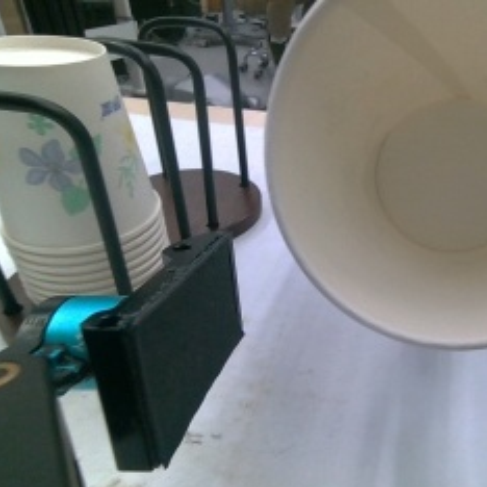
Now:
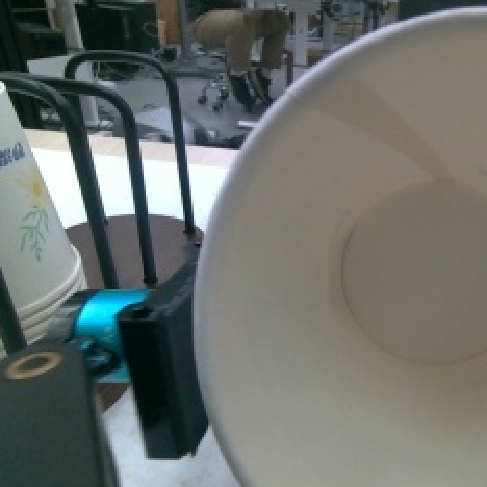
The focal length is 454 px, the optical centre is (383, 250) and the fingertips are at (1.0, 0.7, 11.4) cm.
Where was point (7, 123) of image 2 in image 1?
[108, 80]
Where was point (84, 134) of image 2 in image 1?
[162, 89]
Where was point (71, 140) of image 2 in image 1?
[151, 95]
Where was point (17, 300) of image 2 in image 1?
[119, 228]
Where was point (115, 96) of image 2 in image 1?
[186, 56]
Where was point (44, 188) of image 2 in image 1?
[134, 137]
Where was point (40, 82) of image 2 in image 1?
[129, 44]
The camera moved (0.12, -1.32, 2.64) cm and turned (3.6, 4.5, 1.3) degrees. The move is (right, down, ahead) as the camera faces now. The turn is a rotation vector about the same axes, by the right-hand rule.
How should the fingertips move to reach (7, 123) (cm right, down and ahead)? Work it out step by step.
Same point in image 1: (108, 80)
Lens distortion: small
Without the rotation = (108, 80) rotated by (-3.6, -4.5, -1.3) degrees = (60, 111)
Parallax in x = 60 - 7 = 53 px
Pixels from centre = 60 - 383 = -323 px
Depth = (focal length * move right - pixels from centre * move ahead) / parallax = (454 * 0.12 - (-323) * 2.64) / 53 = (54.48 - (-852.72)) / 53 = 907.2 / 53 = 17.1 cm
Right of the camera ~ -14.4 cm
Down from the camera ~ -4.8 cm
From the fingertips = (right, down, depth) - fingertips = (-14.4, -4.8, 17.1) - (1.0, 0.7, 11.4) = (-15.4, -5.5, 5.7) cm
Would closing now pinch that exact spot? no
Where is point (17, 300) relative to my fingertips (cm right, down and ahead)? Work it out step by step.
Same point in image 1: (119, 228)
Lens distortion: small
Without the rotation = (119, 228) rotated by (-3.6, -4.5, -1.3) degrees = (69, 263)
Parallax in x = 69 - 17 = 52 px
Pixels from centre = 69 - 383 = -314 px
Depth = (focal length * move right - pixels from centre * move ahead) / parallax = (454 * 0.12 - (-314) * 2.64) / 52 = (54.48 - (-828.96)) / 52 = 883.44 / 52 = 17.0 cm
Right of the camera ~ -13.9 cm
Down from the camera ~ 1.9 cm
From the fingertips = (right, down, depth) - fingertips = (-13.9, 1.9, 17.0) - (1.0, 0.7, 11.4) = (-14.9, 1.2, 5.6) cm
Would closing now pinch that exact spot? no
